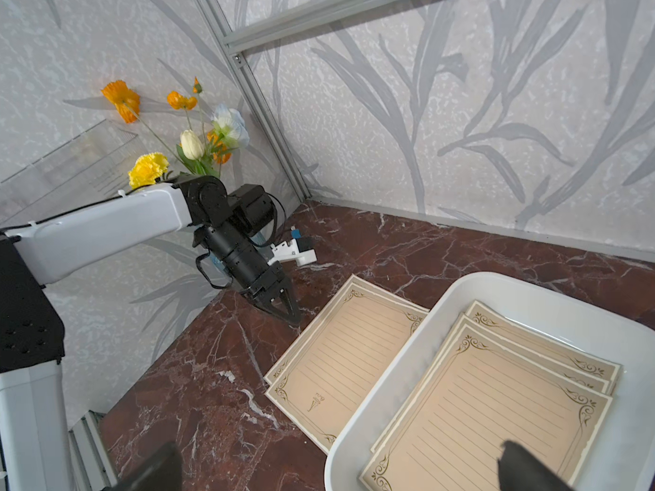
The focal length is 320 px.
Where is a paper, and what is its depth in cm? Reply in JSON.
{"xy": [318, 390], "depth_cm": 52.4}
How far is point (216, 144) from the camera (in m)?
0.706
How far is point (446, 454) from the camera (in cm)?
39.7
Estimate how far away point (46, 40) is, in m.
0.523
